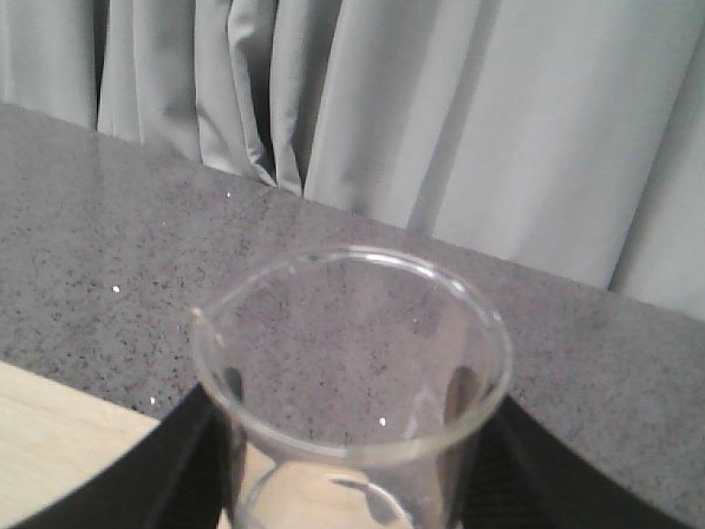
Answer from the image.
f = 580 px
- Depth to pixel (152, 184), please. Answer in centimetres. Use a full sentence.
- The distance between the lens and pixel (152, 184) is 51.1 centimetres.
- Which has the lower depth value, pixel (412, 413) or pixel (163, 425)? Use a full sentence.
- Of pixel (163, 425) and pixel (412, 413), the one nearer the lens is pixel (163, 425).
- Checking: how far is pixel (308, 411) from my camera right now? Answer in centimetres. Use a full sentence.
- In this image, the depth of pixel (308, 411) is roughly 12.5 centimetres.
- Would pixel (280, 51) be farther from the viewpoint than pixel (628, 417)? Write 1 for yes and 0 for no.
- 1
